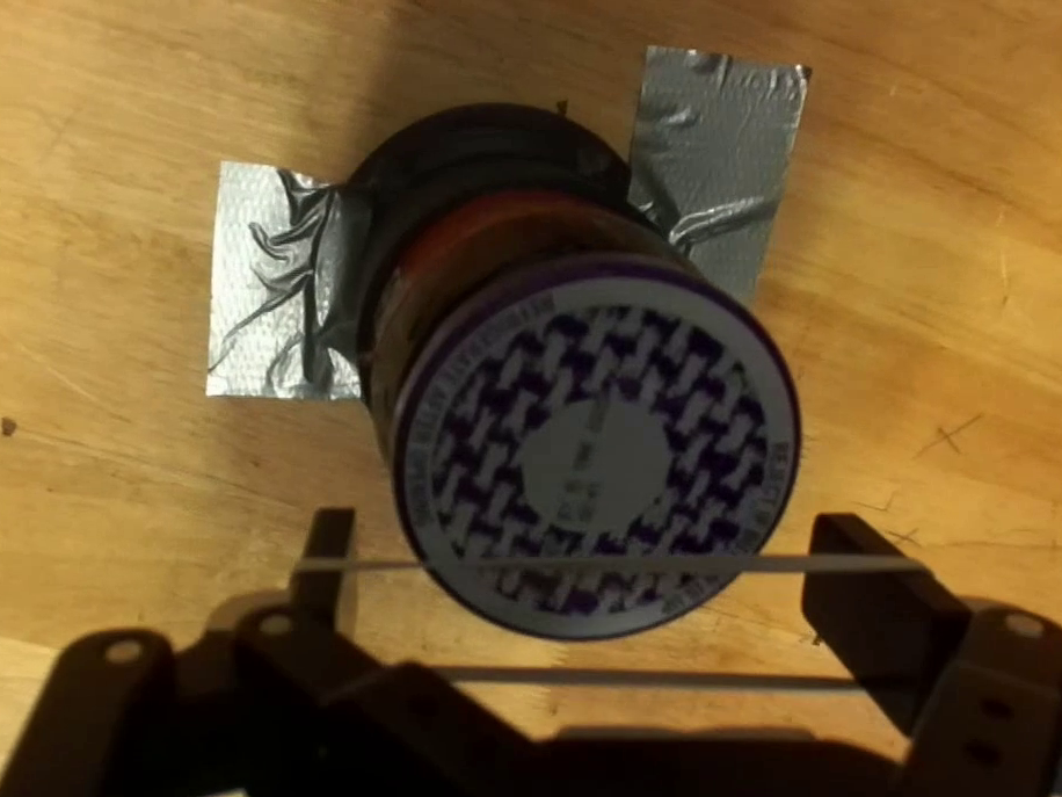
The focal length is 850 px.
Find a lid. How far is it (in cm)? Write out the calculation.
Pixel: (598, 425)
Opposite edges: (396, 497), (793, 393)
Size in the image = sqrt((793 - 396)^2 + (497 - 393)^2) = 410 px
True size: about 6.7 cm
Depth = focal length * true size / size in the image = 850 * 6.7 / 410 = 13.9 cm
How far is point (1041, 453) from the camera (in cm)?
29.0
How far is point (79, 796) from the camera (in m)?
0.084
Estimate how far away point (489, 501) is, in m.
0.142
